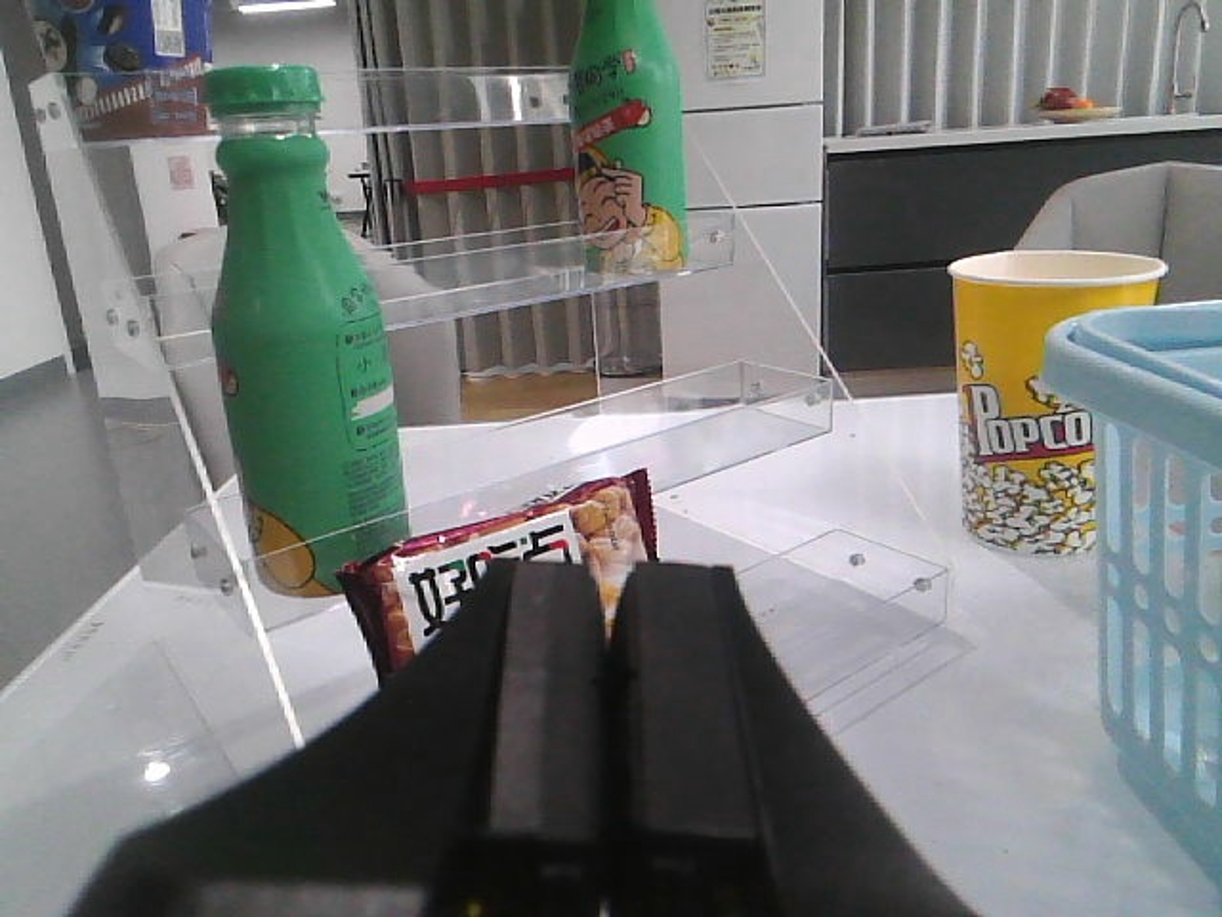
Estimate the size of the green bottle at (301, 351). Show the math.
Physical size ≈ 19.0 cm
Edge pixels: (254, 67), (338, 568)
Size in the image = √((338 − 254)² + (568 − 67)²) = 508 px
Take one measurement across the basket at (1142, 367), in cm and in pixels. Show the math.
Physical size ≈ 19.6 cm
Edge pixels: (1132, 308), (1132, 784)
Size in the image = 784 − 308 = 476 px
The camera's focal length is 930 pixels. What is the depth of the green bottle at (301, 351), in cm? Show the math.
Depth = focal length × physical size / size in the image = 930 × 19.0 / 508 = 34.8 cm
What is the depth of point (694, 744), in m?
0.079
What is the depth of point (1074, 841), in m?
0.365
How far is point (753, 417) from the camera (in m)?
0.514
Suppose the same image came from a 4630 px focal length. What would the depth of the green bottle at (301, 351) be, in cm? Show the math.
Depth = focal length × physical size / size in the image = 4630 × 19.0 / 508 = 173.2 cm
